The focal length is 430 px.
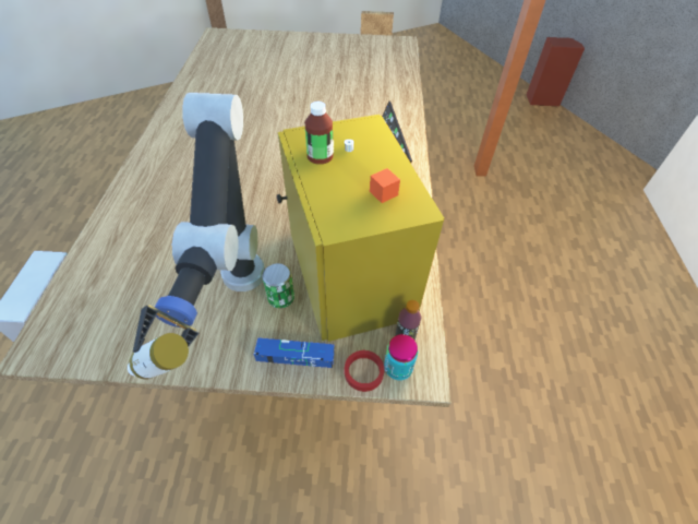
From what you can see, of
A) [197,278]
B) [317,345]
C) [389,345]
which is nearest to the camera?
[197,278]

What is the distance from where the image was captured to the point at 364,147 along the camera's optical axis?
3.288 feet

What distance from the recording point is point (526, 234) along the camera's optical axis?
8.008ft

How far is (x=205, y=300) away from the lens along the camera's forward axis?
1.175m

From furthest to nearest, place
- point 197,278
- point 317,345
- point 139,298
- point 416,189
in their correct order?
1. point 139,298
2. point 317,345
3. point 416,189
4. point 197,278

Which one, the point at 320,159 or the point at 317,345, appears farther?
the point at 317,345

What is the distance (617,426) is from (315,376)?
4.762ft

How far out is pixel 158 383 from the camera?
102.5 cm

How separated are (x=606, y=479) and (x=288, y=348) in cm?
142.6

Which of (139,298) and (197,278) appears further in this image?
(139,298)

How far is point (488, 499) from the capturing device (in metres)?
1.593

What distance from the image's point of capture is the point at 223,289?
3.933ft

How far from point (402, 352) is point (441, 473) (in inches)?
37.03

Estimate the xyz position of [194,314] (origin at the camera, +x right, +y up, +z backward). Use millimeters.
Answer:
(-273, -93, -757)

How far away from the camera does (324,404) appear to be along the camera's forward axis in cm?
180.7

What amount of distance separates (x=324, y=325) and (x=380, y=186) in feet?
1.248

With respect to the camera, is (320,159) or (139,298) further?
(139,298)

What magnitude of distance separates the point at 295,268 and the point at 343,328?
0.274m

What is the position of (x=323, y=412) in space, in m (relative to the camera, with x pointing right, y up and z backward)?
(-0.107, -0.626, -1.787)

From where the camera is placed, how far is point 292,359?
1039 mm

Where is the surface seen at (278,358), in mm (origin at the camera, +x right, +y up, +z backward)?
(-171, -235, -1041)

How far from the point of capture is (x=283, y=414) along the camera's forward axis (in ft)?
5.835

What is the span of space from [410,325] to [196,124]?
0.644 meters
